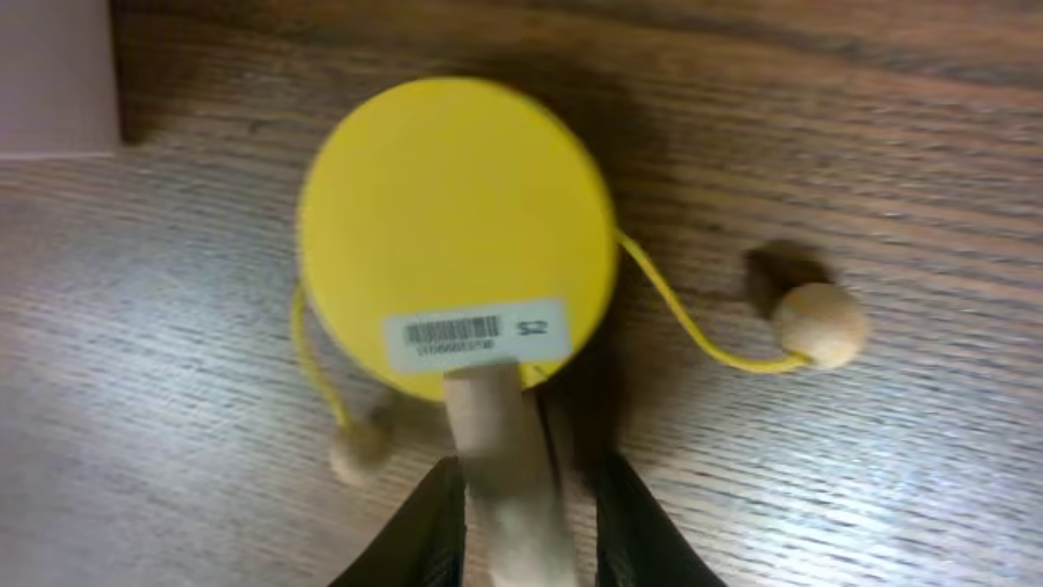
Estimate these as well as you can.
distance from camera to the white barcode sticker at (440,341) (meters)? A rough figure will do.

0.08 meters

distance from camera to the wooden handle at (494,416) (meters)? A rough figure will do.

0.08 meters

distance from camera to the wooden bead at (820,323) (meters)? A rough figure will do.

0.08 meters

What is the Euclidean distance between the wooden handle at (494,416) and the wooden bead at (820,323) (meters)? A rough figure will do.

0.05 meters

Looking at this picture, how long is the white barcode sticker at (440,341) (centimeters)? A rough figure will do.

3 centimeters

